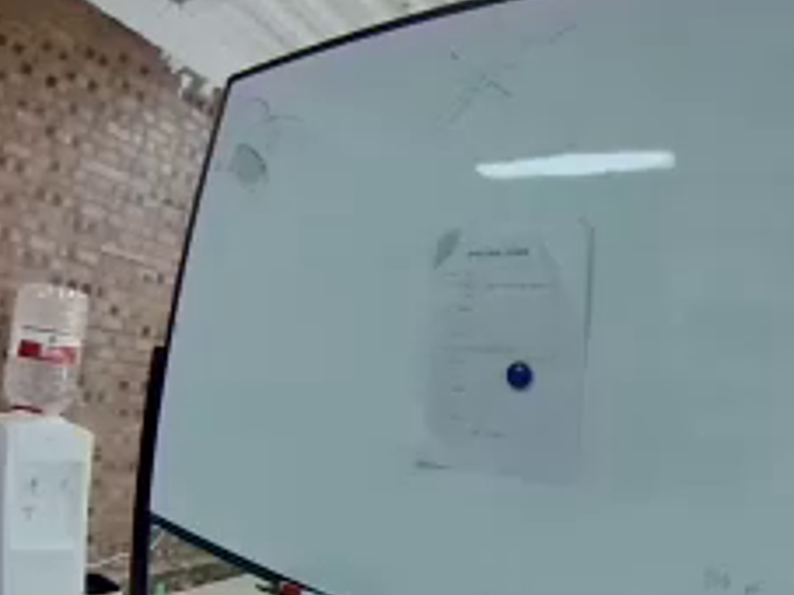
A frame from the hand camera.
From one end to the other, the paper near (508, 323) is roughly 10.8 inches.
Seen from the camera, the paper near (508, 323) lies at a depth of 23.2 inches.
